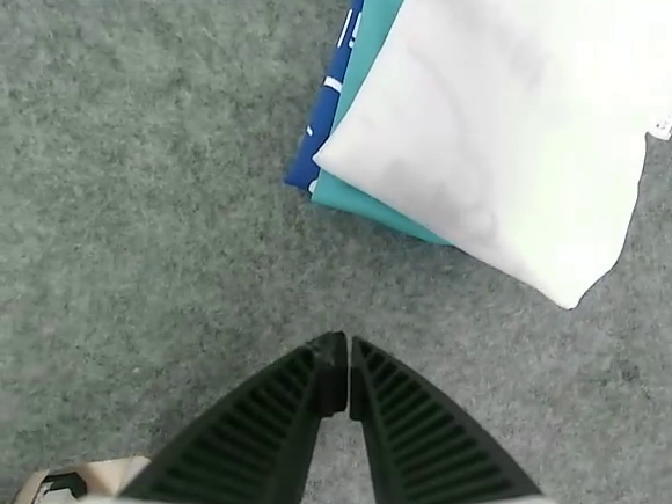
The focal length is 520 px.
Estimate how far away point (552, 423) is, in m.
0.314
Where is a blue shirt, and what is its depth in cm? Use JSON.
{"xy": [330, 112], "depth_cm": 24.8}
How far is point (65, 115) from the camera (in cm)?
23.8
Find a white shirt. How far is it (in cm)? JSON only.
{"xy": [523, 124], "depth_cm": 23.4}
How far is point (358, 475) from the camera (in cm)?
28.4
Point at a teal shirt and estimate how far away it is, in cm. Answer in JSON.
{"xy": [371, 203], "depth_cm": 24.3}
